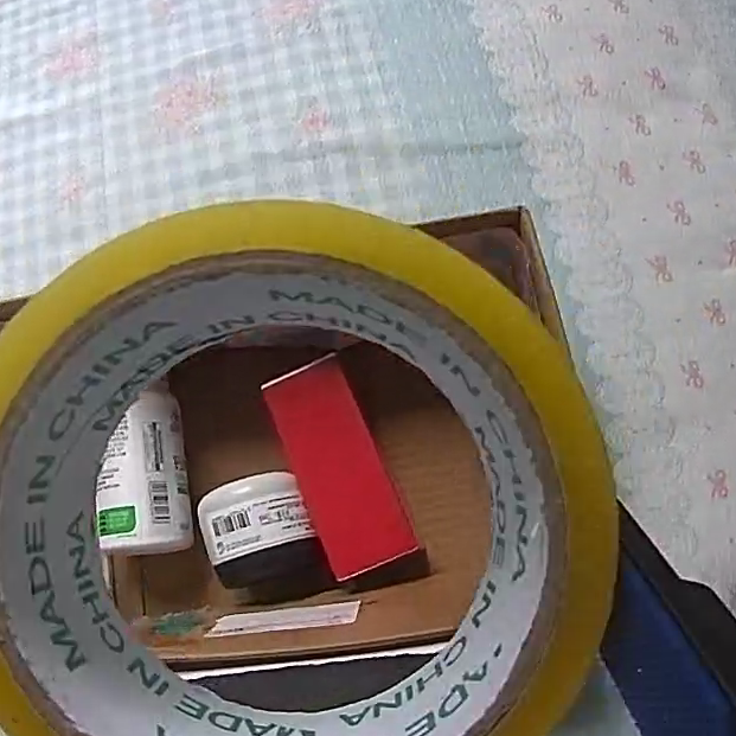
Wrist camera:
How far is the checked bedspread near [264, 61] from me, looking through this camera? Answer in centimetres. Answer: Its depth is about 46.6 cm.
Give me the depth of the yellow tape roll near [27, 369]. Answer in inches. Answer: 3.8 in from the camera.
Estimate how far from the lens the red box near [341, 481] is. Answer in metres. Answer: 0.330 m.
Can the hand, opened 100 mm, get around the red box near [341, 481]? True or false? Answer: True
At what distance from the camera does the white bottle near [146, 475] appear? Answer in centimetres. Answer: 34.9 cm.
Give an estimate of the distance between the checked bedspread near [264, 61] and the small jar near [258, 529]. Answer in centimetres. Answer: Approximately 30.0 cm.
